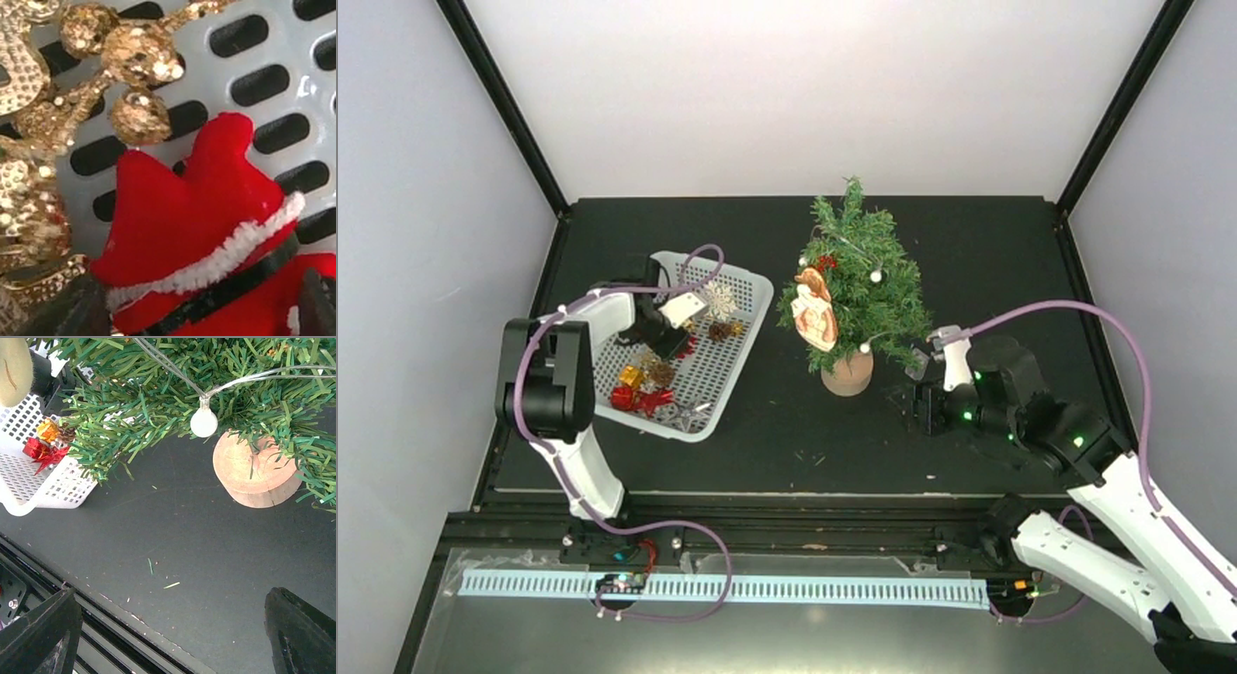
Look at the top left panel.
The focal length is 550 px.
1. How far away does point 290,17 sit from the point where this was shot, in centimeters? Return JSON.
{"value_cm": 9.3}
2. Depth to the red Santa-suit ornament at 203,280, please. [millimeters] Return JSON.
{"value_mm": 87}
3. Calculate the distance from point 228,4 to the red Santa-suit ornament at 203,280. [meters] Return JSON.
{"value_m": 0.046}
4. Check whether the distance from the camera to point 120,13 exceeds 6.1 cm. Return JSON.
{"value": true}
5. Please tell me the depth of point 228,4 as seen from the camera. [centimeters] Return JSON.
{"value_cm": 9.3}
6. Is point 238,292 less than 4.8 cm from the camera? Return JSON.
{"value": false}
